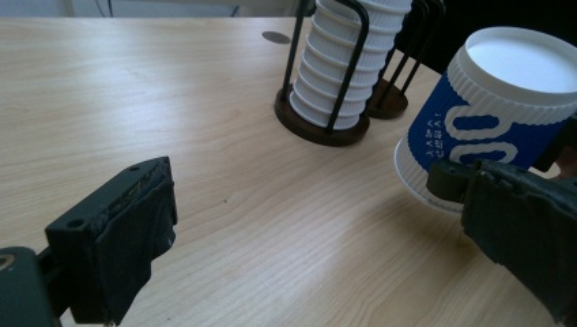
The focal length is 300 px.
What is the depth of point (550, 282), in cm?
6.5
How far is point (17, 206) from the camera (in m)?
0.177
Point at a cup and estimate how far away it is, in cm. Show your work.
Position in the image: (490, 115)
Endpoints: (437, 84), (543, 153)
Apparent size = √((543 - 437)² + (153 - 84)²) = 126 px
Physical size ≈ 6.7 cm
Depth = focal length × physical size / apparent size = 300 × 6.7 / 126 = 16.0 cm
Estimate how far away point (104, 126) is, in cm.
24.3
